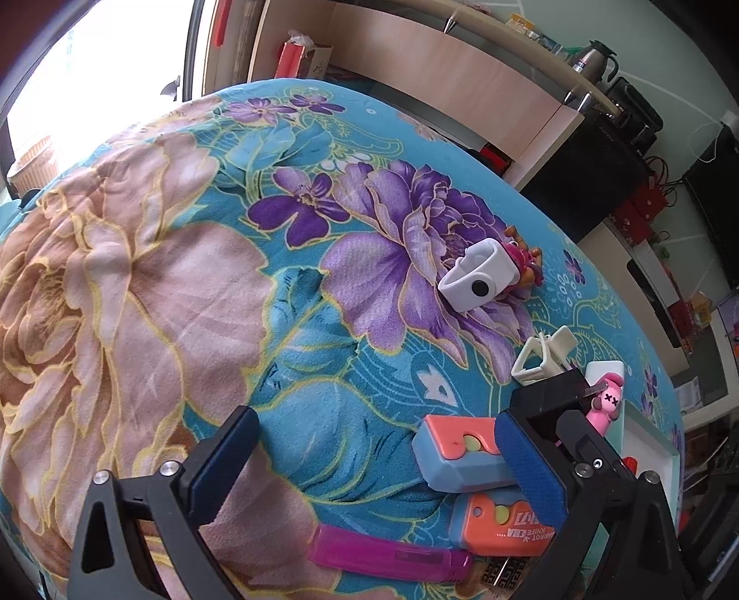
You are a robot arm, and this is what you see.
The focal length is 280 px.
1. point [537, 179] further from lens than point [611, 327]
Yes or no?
Yes.
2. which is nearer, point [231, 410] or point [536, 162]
point [231, 410]
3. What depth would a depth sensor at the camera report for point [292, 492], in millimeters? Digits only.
103
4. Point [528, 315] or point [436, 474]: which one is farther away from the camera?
point [528, 315]
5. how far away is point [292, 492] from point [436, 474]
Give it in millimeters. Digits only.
62
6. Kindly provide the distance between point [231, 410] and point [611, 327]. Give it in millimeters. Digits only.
402
